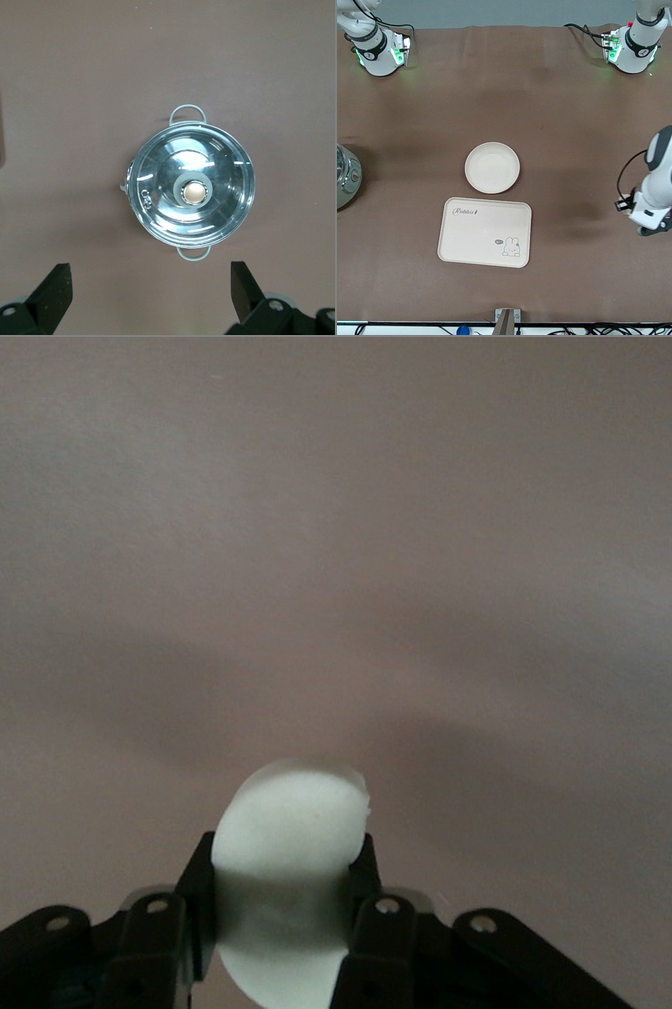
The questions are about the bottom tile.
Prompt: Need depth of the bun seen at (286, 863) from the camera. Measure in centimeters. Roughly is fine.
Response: The depth is 13 cm.

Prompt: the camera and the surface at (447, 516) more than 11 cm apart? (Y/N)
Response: Y

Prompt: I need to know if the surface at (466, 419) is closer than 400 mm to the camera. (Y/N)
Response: Y

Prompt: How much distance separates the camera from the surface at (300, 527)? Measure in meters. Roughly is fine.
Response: Estimated at 0.25 m.

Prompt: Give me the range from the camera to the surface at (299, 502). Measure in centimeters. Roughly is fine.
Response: About 25 cm from the camera.

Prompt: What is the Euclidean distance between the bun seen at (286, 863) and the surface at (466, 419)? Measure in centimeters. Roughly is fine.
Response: I'd say 20 cm.

